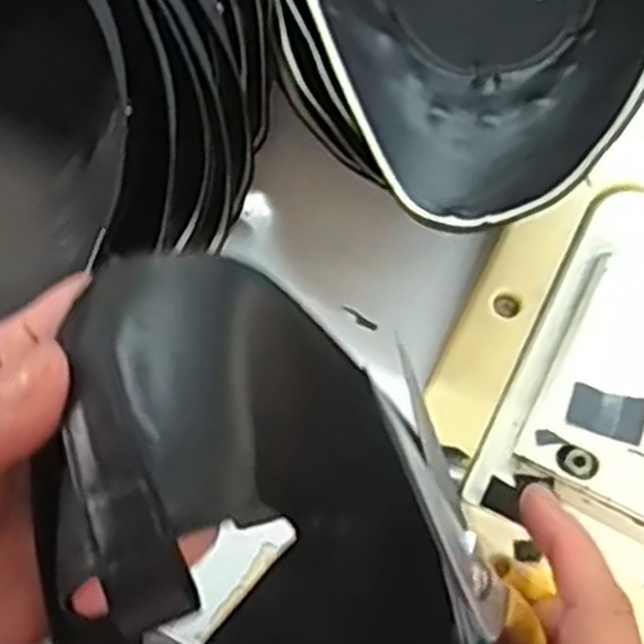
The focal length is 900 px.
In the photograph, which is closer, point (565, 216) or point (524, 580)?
point (524, 580)

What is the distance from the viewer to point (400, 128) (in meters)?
0.386

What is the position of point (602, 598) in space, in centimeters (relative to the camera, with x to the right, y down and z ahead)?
(8.0, 7.8, 26.9)

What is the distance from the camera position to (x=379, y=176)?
37.5cm

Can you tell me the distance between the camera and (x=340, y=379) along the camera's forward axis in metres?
0.260

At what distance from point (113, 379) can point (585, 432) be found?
0.803ft

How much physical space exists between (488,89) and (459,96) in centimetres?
1.3

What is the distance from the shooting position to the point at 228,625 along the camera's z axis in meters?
0.302

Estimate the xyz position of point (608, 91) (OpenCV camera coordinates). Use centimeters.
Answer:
(11.6, -9.4, 36.9)

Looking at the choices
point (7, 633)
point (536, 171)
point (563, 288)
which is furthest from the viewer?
point (563, 288)

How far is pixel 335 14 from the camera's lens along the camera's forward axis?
39.6 centimetres

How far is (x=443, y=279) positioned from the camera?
42.6 cm

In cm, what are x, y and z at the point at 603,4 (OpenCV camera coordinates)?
(12.7, -14.4, 40.8)

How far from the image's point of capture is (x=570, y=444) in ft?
1.241

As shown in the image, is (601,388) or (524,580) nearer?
(524,580)

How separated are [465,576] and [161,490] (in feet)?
0.398

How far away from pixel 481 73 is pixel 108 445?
0.922ft

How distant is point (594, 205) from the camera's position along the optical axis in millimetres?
421

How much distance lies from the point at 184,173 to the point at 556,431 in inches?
7.41

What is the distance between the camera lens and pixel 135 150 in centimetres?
36.4

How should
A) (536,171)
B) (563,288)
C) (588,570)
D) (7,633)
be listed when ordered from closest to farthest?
(7,633) < (588,570) < (536,171) < (563,288)

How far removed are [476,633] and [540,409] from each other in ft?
0.439
